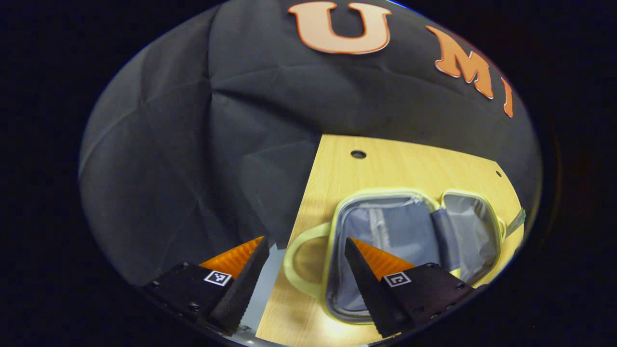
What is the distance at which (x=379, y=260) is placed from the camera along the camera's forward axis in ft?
0.297

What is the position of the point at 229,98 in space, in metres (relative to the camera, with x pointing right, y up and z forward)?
(-0.278, 0.316, 0.429)

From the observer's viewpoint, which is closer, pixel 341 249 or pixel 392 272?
pixel 392 272

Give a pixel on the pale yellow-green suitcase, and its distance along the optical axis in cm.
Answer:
(399,232), 23.5 cm

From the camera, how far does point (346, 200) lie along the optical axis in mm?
284

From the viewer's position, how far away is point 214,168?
52.3cm

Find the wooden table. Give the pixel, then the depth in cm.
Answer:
(395, 168), 43.7 cm

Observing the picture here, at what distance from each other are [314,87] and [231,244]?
2.918ft

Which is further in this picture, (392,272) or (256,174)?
(256,174)

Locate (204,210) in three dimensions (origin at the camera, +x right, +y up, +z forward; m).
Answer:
(-0.409, -0.152, 0.499)

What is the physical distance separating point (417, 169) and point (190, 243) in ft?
2.965

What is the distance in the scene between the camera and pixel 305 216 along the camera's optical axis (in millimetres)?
299

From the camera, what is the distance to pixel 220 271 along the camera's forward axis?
69mm

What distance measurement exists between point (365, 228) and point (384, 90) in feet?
1.554

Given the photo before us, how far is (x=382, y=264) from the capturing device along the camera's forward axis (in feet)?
0.276

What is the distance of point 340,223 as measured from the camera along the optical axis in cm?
25.3

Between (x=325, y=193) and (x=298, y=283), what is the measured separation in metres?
0.228

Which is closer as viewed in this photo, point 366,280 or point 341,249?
point 366,280

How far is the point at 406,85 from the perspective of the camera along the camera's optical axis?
1.140ft
